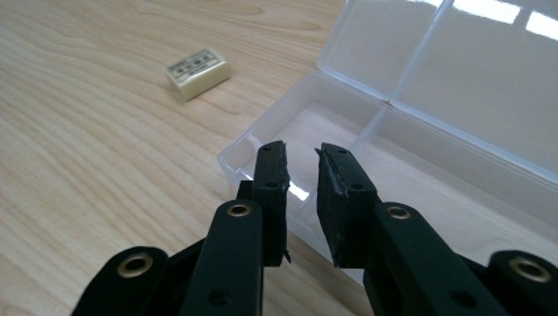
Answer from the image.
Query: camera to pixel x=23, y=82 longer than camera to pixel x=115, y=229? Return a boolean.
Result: True
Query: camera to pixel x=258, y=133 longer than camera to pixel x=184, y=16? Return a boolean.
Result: False
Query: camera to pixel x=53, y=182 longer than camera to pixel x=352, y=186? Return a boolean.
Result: True
